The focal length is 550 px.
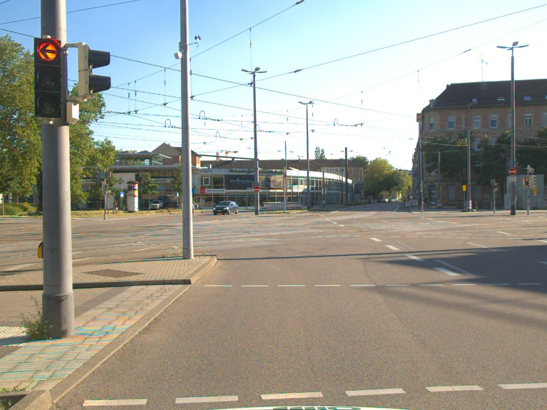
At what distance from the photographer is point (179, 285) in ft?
32.8

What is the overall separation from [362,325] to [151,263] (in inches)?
272

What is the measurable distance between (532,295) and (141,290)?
6.78 metres

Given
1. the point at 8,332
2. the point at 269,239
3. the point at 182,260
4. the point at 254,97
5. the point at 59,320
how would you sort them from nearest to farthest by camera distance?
the point at 59,320 → the point at 8,332 → the point at 182,260 → the point at 269,239 → the point at 254,97

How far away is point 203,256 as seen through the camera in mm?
14151

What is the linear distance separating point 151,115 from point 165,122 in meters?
3.52

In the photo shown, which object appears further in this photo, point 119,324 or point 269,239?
point 269,239

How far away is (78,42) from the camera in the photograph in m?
6.24

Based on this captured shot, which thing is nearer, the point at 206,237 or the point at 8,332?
the point at 8,332

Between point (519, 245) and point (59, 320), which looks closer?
point (59, 320)

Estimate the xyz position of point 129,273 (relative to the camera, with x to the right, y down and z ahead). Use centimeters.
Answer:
(-286, 129, 1106)

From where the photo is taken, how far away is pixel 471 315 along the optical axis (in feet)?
25.1

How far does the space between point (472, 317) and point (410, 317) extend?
0.86 meters

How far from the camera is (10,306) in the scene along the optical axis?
8.34 meters

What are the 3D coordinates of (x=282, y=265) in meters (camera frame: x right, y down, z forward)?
(0.22, 1.42, 13.49)

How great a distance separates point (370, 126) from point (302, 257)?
57.9 ft

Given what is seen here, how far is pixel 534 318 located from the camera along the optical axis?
752 cm

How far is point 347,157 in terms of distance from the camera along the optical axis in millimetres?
59924

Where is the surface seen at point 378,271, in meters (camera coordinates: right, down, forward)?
(2.45, 1.47, 12.74)

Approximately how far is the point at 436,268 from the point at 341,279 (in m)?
3.49

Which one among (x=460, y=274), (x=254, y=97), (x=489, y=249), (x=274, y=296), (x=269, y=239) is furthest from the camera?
(x=254, y=97)

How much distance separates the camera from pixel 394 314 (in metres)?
7.71

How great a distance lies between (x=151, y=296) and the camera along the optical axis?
9057 mm
